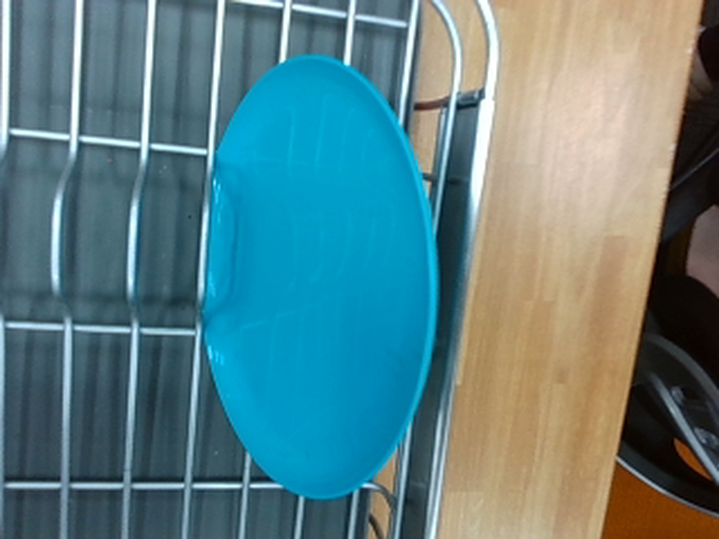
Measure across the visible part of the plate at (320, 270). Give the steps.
Actual size ~ 17.1 cm
Opposite edges: (309, 497), (332, 60)
Size in the image = sqrt((332 - 309)**2 + (497 - 60)**2) = 438 px
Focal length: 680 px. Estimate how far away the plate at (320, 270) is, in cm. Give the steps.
Distance = focal length * actual size / size in the image = 680 * 17.1 / 438 = 26.5 cm
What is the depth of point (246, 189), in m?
0.323
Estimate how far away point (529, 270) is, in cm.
42.9
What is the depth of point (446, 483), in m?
0.448
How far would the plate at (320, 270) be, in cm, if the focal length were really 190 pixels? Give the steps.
Distance = focal length * actual size / size in the image = 190 * 17.1 / 438 = 7.4 cm
